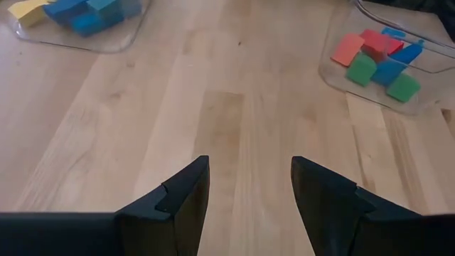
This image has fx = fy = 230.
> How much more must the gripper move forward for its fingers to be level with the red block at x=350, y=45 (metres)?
0.261
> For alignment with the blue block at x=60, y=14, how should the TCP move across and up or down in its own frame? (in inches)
left 8.7, up 3.7
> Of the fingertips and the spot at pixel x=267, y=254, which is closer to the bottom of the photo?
the spot at pixel x=267, y=254
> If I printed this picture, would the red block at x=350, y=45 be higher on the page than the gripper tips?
yes
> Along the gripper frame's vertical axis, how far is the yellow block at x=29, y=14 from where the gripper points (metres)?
up 0.094
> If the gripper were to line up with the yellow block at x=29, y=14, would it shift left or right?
left
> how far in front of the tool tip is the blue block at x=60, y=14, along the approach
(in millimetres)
218
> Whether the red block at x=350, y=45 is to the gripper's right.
yes
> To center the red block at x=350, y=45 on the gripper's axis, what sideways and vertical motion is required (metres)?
right 0.165, up 0.058
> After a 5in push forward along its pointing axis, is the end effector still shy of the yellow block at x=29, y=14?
yes
